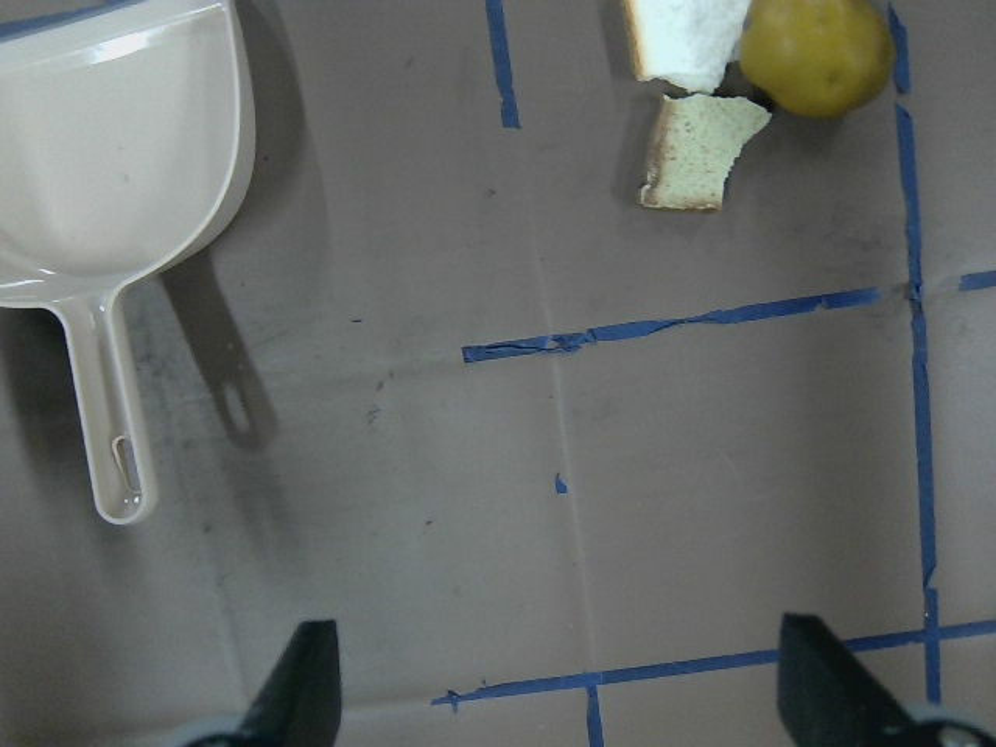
What is the depth value of the yellow lemon-like fruit? Answer in centimeters. Just the number.
39
Find the left/right offset of the yellow lemon-like fruit relative to the tips of the gripper. Answer in centimeters.
right: 16
